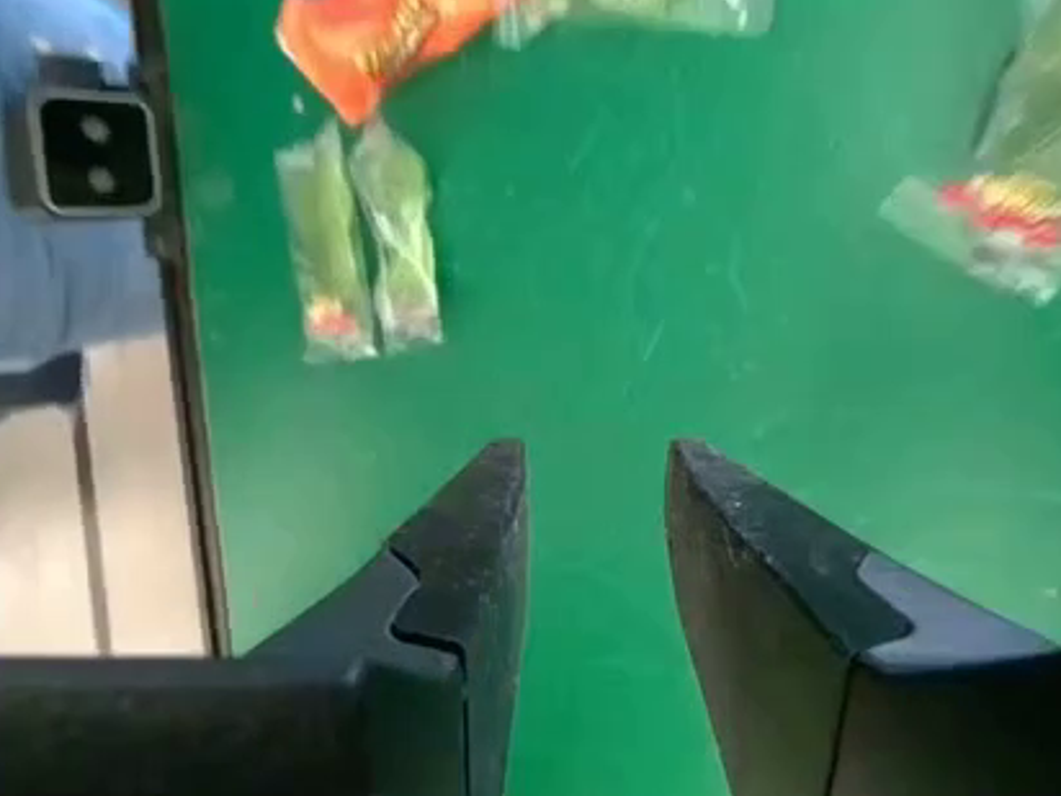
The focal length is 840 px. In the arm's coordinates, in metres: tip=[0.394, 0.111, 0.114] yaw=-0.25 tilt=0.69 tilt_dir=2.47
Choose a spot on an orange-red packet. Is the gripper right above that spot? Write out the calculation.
Orange-red packet: at (392, 21)
Spot straight below the gripper: (856, 389)
Error right in the picture ≈ -0.123 m
Error up in the picture ≈ 0.098 m
Picture right, in the arm's axes = (cos(yaw), sin(yaw)) = (cos(-0.25), sin(-0.25)) = (0.969, -0.247)
Picture up, in the arm's axes = (-sin(yaw), cos(yaw)) = (0.247, 0.969)
Move = error right × picture right + error up × picture up = -0.123 × (0.969, -0.247) + 0.098 × (0.247, 0.969) = (-0.095, 0.125) m
New position = tip + move = (0.394, 0.111) + (-0.095, 0.125) = (0.299, 0.236) m
Length of the move = √((-0.095)² + 0.125²) = 0.157 m
Lined up (within 0.02 m)? 0.157 ≥ 0.02, so no
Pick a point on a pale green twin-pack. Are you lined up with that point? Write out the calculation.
Pale green twin-pack: at (328, 248)
Spot straight below the gripper: (856, 389)
Error right in the picture ≈ -0.167 m
Error up in the picture ≈ 0.034 m
Picture right, in the arm's axes = (cos(yaw), sin(yaw)) = (cos(-0.25), sin(-0.25)) = (0.969, -0.247)
Picture up, in the arm's axes = (-sin(yaw), cos(yaw)) = (0.247, 0.969)
Move = error right × picture right + error up × picture up = -0.167 × (0.969, -0.247) + 0.034 × (0.247, 0.969) = (-0.153, 0.074) m
New position = tip + move = (0.394, 0.111) + (-0.153, 0.074) = (0.241, 0.185) m
Length of the move = √((-0.153)² + 0.074²) = 0.170 m
Lined up (within 0.02 m)? 0.170 ≥ 0.02, so no
